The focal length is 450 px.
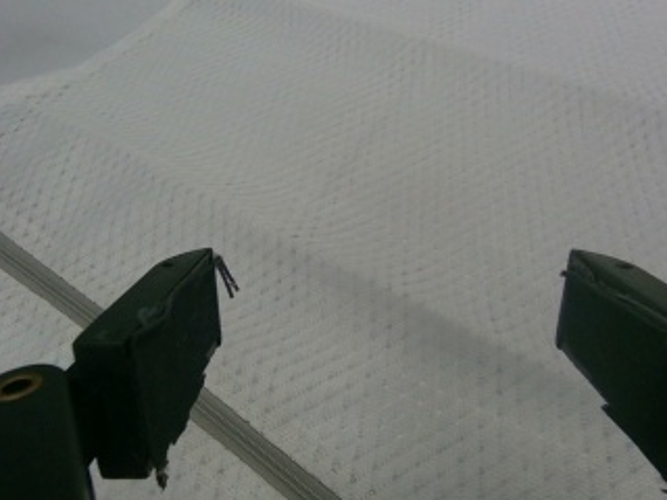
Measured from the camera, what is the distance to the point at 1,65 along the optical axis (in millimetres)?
295

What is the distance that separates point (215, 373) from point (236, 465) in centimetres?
3.4

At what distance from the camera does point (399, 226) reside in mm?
199

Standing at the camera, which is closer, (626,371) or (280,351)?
(626,371)

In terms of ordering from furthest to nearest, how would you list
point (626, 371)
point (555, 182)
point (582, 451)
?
1. point (555, 182)
2. point (582, 451)
3. point (626, 371)

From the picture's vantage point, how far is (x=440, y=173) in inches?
8.40

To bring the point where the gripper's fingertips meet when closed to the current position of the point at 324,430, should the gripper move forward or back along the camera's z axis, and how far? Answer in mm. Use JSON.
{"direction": "forward", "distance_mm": 42}

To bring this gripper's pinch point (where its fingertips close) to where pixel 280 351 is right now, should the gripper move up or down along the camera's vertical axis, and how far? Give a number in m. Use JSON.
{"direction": "down", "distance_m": 0.032}

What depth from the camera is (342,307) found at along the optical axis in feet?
0.59

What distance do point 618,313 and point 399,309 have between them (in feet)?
0.34

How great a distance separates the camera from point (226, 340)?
176mm

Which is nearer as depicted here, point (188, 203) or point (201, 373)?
point (201, 373)

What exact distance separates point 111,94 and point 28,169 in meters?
0.06

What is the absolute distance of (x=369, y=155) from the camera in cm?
22.4

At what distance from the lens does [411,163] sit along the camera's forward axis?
0.22m

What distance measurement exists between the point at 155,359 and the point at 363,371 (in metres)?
0.10

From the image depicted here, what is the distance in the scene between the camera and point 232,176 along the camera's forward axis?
224 mm

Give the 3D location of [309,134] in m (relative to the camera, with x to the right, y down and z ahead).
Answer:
(-0.012, -0.060, 0.236)

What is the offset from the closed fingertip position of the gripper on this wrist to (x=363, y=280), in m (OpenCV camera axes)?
(0.000, 0.006, 0.074)

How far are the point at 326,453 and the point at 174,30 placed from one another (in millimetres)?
280

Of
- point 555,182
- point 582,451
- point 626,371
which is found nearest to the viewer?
point 626,371

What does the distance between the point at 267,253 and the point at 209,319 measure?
10.5cm

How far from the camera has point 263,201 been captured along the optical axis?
0.700 ft

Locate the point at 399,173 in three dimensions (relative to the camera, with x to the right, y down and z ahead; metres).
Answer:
(0.032, -0.036, 0.216)

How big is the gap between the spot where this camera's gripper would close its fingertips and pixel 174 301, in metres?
0.05

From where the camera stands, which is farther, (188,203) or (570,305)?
(188,203)

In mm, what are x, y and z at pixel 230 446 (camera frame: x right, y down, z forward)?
(-34, 66, 153)
